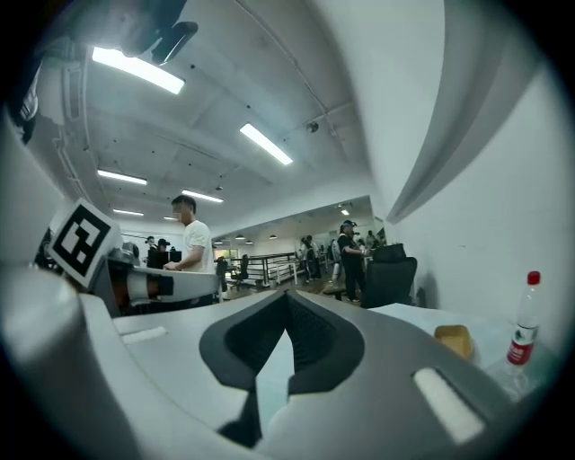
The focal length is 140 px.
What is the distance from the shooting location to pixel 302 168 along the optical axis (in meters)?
3.425

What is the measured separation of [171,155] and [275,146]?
2.772 m

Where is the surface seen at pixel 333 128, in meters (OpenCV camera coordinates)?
(0.765, -1.639, 1.933)

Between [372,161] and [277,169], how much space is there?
2.344 meters

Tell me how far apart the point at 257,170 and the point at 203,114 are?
1905mm

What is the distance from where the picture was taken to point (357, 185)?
9.292 feet

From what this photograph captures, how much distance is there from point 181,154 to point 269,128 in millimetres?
2318

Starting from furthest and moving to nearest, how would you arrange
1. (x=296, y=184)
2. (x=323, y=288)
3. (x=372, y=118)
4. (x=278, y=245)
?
(x=278, y=245) > (x=296, y=184) > (x=323, y=288) > (x=372, y=118)

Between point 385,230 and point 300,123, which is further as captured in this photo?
point 385,230

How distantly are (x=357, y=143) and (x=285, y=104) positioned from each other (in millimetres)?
1611

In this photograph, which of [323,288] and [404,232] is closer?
[404,232]

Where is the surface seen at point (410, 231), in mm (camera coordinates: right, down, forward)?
(1519, 60, 1360)

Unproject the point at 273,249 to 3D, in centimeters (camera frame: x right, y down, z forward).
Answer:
(-58.8, 92.0, 540.7)

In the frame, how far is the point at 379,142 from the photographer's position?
1146 millimetres

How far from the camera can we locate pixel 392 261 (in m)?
1.066

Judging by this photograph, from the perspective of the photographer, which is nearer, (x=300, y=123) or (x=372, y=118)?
(x=372, y=118)

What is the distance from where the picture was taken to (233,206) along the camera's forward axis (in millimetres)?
5022

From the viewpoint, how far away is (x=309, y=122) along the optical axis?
182.2 cm

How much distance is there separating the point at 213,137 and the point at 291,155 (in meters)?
1.700

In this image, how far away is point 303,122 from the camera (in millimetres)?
1956

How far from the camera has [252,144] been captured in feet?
8.332

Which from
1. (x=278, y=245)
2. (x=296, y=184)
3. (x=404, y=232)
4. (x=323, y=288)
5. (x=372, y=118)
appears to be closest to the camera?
(x=372, y=118)

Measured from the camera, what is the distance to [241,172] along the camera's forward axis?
145.44 inches
